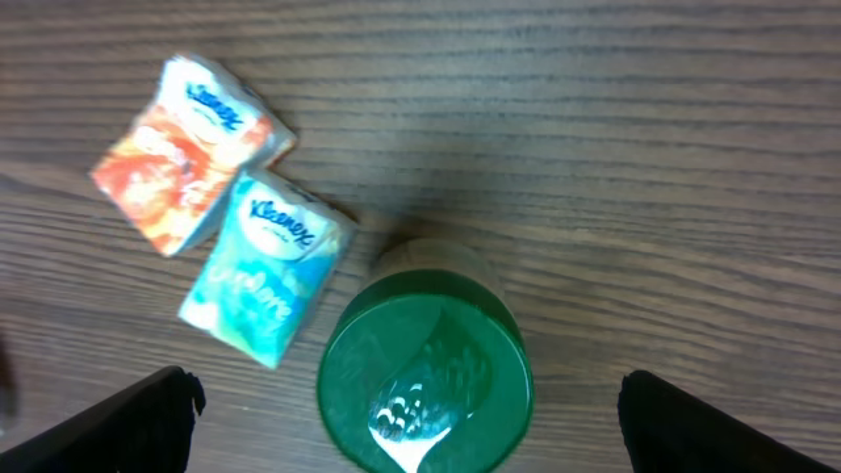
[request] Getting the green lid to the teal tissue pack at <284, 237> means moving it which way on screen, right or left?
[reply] left
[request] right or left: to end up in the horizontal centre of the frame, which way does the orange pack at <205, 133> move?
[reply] right
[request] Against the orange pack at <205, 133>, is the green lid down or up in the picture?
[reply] down
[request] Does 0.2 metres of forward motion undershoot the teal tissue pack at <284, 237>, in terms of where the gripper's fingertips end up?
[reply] no
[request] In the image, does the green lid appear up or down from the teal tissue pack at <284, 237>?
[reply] down
